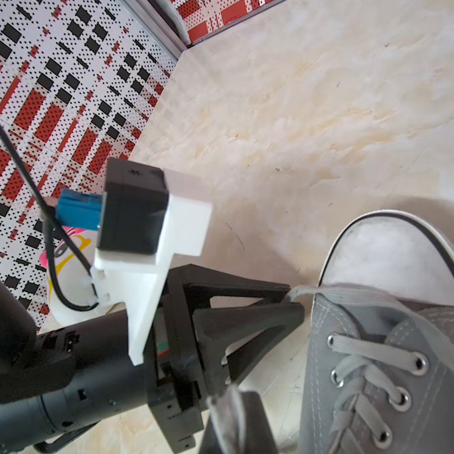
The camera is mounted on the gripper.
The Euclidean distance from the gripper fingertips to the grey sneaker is 8.6 cm.
